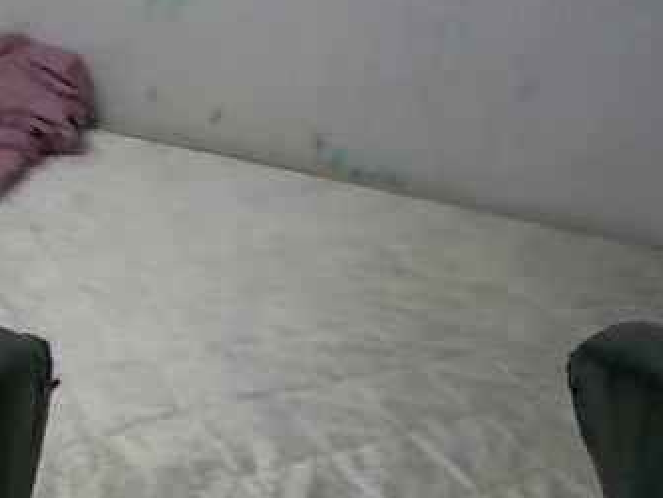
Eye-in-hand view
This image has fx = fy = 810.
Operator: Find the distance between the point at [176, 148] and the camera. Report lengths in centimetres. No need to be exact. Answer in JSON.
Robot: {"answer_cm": 137}
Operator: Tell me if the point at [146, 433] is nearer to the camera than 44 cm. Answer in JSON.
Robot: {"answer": false}
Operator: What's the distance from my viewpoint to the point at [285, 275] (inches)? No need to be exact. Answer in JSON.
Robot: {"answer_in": 41}
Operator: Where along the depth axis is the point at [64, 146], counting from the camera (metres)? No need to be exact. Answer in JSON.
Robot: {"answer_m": 1.26}
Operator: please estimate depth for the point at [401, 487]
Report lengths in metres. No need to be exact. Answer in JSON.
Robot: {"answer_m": 0.71}
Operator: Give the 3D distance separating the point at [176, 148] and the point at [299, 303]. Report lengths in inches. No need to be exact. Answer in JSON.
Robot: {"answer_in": 20}
